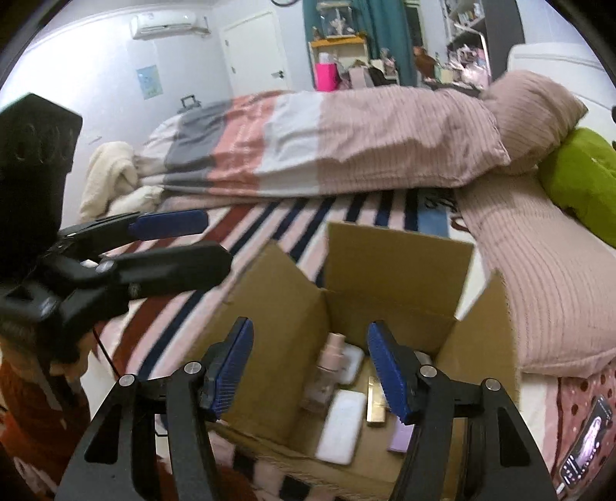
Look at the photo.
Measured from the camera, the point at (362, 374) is 25.3 centimeters away.
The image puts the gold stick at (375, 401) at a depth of 21.2 centimeters.
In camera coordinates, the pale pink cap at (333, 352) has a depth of 22.5 centimeters.
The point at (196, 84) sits 208.5 centimeters from the camera.
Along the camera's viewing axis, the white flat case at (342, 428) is 19.6 centimeters out.
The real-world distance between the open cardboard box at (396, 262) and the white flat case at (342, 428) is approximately 17.2 centimeters.
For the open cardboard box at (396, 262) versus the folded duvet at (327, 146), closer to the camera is the open cardboard box.
